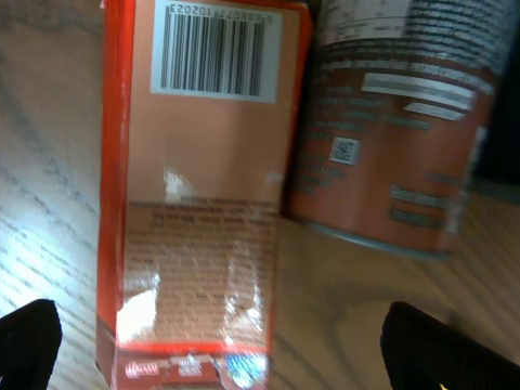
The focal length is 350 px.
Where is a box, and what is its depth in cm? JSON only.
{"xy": [205, 57], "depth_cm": 10.8}
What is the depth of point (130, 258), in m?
0.12
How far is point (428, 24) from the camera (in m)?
0.10
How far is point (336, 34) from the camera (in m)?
0.11
